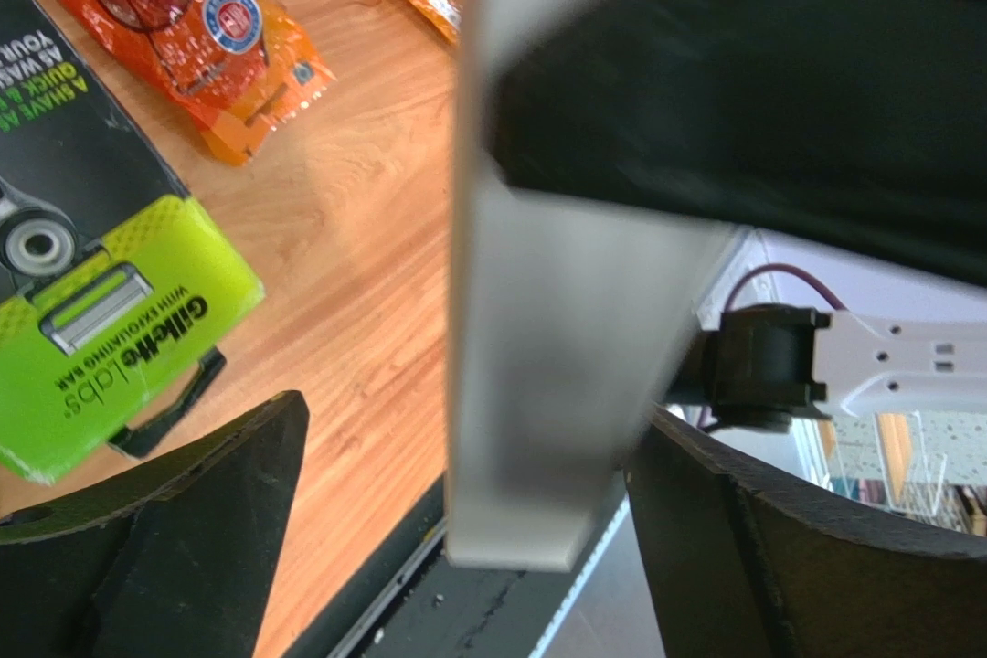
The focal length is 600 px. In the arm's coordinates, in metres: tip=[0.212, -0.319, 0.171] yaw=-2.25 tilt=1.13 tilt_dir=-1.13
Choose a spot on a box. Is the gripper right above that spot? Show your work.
Box: at (64, 284)
Spot straight below the gripper: (219, 394)
Error right in the image ≈ -0.070 m
Error up in the image ≈ 0.036 m
Image right, in the arm's axes = (cos(yaw), sin(yaw)) = (cos(-2.25), sin(-2.25)) = (-0.628, -0.778)
Image up, in the arm's axes = (-sin(yaw), cos(yaw)) = (0.778, -0.628)
Move = error right · image right + error up · image up = -0.070 · (-0.628, -0.778) + 0.036 · (0.778, -0.628) = (0.072, 0.032) m
Goal = tip + move = (0.212, -0.319) + (0.072, 0.032) = (0.284, -0.287) m
Length of the move = √(0.072² + 0.032²) = 0.079 m
Lined up (within 0.02 m)? 0.079 ≥ 0.02, so no
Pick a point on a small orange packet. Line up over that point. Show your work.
Small orange packet: at (222, 51)
Spot straight below the gripper: (219, 394)
Error right in the image ≈ -0.018 m
Error up in the image ≈ 0.143 m
Image right, in the arm's axes = (cos(yaw), sin(yaw)) = (cos(-2.25), sin(-2.25)) = (-0.628, -0.778)
Image up, in the arm's axes = (-sin(yaw), cos(yaw)) = (0.778, -0.628)
Move = error right · image right + error up · image up = -0.018 · (-0.628, -0.778) + 0.143 · (0.778, -0.628) = (0.123, -0.076) m
Goal = tip + move = (0.212, -0.319) + (0.123, -0.076) = (0.335, -0.395) m
Length of the move = √(0.123² + (-0.076)²) = 0.145 m
Lined up before the move (within 0.02 m)? 0.145 ≥ 0.02, so no
